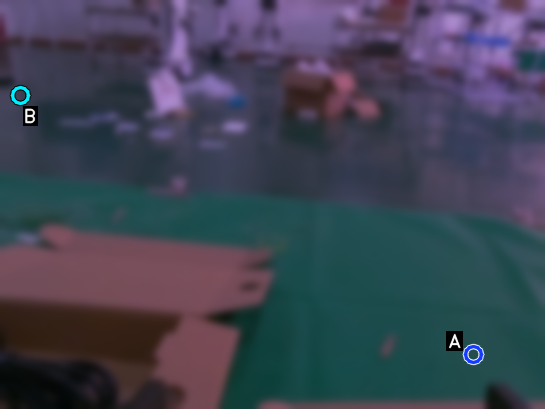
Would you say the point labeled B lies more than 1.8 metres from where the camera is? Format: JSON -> {"value": true}
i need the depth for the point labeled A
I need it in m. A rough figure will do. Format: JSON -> {"value_m": 0.4}
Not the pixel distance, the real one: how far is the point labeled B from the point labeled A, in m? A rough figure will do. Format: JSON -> {"value_m": 4.7}
